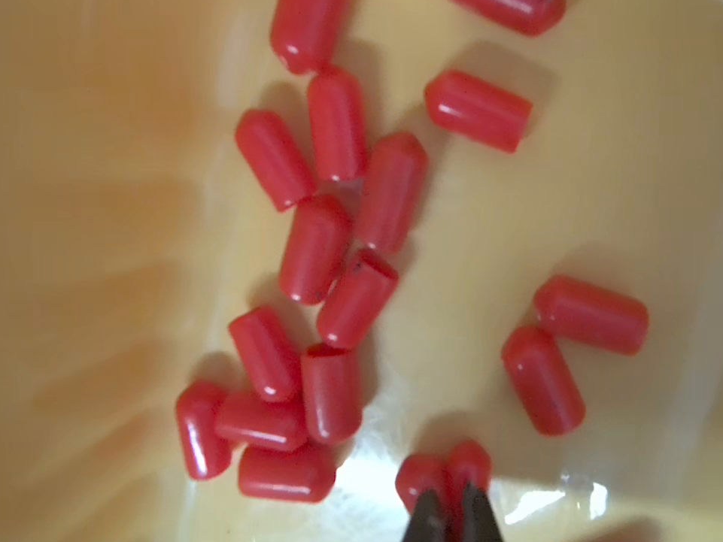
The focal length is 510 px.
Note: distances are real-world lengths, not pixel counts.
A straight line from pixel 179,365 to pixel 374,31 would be 7.6 cm long.
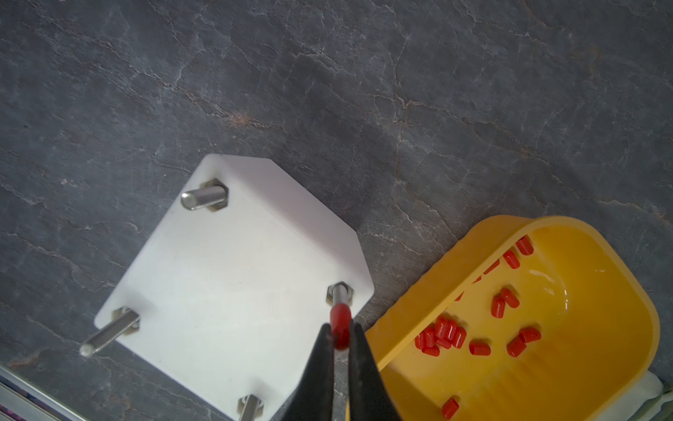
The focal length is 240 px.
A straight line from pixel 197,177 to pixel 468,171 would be 22.6 cm long.
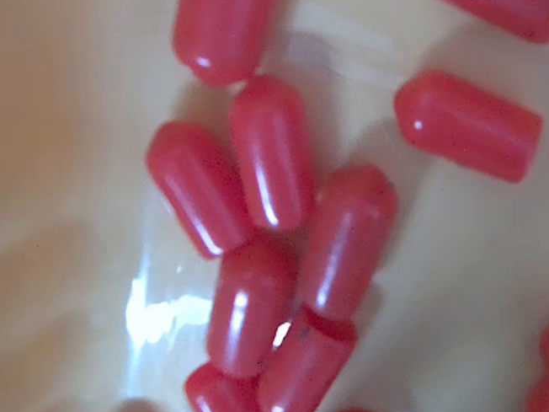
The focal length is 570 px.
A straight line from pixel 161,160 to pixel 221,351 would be 2.7 cm long.
